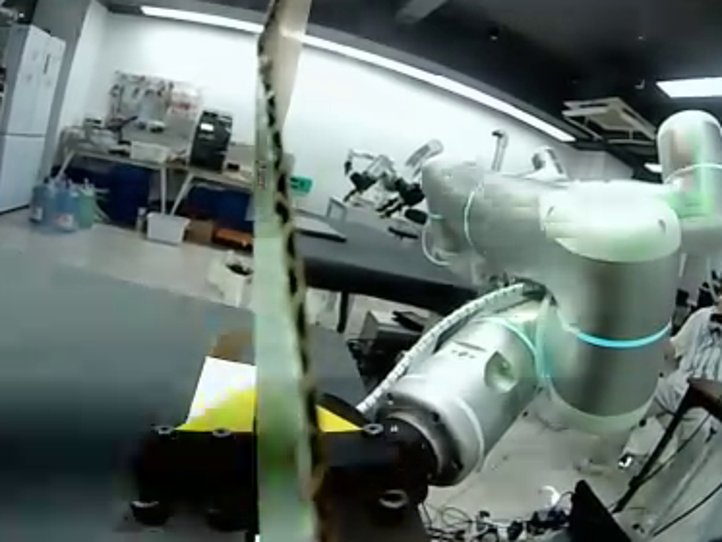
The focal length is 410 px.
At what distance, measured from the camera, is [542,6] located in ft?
10.652

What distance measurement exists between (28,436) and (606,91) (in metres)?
5.806

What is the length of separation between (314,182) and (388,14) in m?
2.263

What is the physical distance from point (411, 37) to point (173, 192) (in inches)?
131.89

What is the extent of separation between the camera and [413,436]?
10.37 inches

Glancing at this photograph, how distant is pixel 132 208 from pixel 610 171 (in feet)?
21.411

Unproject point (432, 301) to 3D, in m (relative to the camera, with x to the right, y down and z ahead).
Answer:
(0.256, 0.106, 1.435)

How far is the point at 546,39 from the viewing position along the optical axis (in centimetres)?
394.7

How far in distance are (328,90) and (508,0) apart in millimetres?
2342

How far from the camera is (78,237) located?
2.952 meters

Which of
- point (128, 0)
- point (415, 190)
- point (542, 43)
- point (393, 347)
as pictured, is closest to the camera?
point (415, 190)

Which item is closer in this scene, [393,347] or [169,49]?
[393,347]

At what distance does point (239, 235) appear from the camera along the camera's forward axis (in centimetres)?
414.0

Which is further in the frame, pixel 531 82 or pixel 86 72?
pixel 531 82

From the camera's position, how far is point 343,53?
14.363 ft

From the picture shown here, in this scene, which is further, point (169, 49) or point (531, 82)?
point (531, 82)

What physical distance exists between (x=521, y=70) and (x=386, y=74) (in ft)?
6.378

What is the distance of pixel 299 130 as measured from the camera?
14.478 ft

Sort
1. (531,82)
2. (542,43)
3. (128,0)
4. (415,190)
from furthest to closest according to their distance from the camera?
(531,82), (542,43), (128,0), (415,190)

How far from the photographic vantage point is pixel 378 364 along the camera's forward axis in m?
2.167

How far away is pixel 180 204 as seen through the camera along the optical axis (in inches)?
160.01

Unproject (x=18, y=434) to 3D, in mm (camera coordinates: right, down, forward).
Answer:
(-271, 146, 230)

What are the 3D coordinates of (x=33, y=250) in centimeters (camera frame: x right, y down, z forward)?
(-241.6, -11.8, 234.1)
